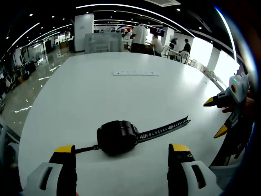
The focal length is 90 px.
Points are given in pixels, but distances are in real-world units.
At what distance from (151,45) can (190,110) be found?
3800mm

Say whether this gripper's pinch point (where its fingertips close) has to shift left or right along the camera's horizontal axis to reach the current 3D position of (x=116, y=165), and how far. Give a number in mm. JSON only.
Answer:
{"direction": "left", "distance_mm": 23}

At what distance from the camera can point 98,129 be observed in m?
0.158

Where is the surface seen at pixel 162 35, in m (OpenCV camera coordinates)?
(1.723, -3.117, 2.782)

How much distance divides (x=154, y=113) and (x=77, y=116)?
0.253 meters

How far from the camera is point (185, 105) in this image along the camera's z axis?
0.338 metres

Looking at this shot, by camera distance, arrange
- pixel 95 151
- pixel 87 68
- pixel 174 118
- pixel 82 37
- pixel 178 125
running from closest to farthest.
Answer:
pixel 95 151 < pixel 178 125 < pixel 174 118 < pixel 87 68 < pixel 82 37

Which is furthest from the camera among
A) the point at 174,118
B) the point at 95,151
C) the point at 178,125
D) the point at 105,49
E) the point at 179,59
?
the point at 179,59

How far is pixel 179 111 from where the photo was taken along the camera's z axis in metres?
0.303

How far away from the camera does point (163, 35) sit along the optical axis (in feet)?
9.178

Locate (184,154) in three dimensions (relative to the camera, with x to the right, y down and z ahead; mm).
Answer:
(67, 58, 68)

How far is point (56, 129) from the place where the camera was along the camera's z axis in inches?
7.71

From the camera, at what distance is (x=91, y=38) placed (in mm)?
780

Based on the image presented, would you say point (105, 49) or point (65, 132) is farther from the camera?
point (105, 49)

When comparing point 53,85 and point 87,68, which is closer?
point 53,85

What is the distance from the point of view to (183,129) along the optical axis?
24.4 cm

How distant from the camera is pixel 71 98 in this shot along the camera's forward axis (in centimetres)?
29.3

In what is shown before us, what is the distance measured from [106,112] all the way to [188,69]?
1203mm

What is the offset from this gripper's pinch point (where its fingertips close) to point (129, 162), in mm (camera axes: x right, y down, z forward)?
(6, 81, 53)

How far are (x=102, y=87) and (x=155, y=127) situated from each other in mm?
260

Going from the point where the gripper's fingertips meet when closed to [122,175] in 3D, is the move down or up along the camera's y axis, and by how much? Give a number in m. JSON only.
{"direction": "down", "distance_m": 0.104}

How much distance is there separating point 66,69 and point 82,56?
0.294 m

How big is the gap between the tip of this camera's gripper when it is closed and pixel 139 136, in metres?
0.107

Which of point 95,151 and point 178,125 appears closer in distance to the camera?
point 95,151

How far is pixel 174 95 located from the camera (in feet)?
1.233

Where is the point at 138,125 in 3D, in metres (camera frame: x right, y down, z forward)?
(0.038, 0.064, 0.247)

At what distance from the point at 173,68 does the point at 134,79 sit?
1.861 ft
